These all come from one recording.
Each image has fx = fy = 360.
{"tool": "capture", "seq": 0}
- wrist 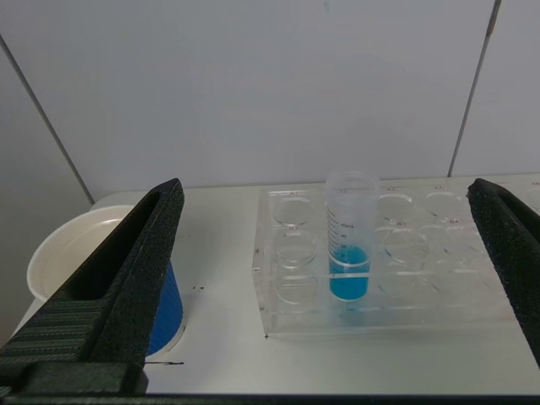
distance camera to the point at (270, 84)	325 mm
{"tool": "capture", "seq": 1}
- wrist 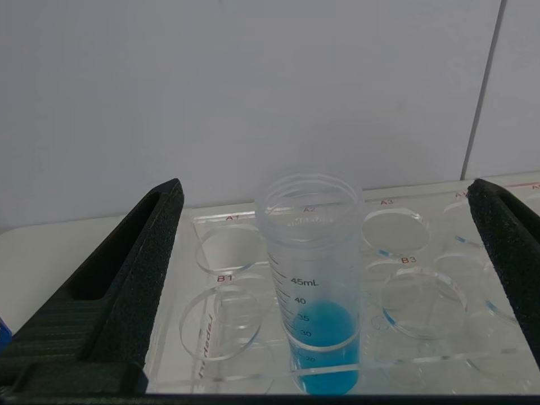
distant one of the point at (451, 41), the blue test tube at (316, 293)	the point at (451, 41)
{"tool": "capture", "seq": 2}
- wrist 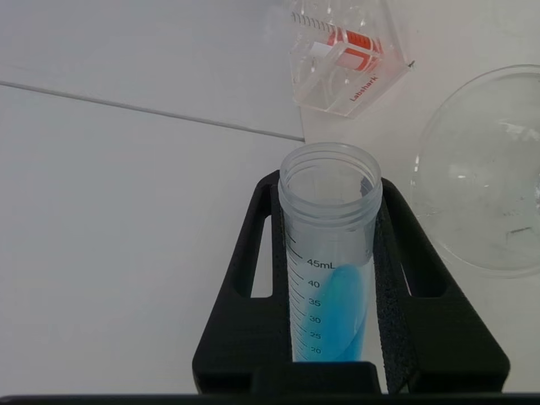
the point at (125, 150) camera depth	371 mm
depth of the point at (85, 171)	347 mm
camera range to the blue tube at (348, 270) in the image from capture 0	234 mm
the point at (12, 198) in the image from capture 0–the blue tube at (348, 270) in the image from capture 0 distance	426 mm
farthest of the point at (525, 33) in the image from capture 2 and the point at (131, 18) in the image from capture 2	the point at (131, 18) in the image from capture 2
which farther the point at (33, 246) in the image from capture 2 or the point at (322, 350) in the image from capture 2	the point at (33, 246) in the image from capture 2
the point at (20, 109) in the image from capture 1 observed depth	252 mm
